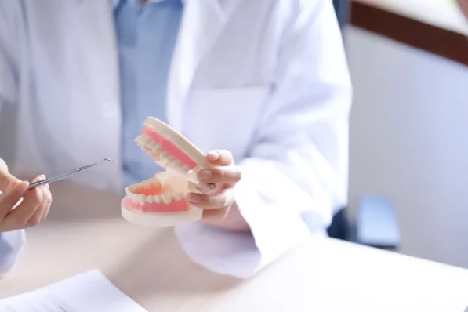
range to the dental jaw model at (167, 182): 1.14 m
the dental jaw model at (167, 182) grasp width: 0.07 m
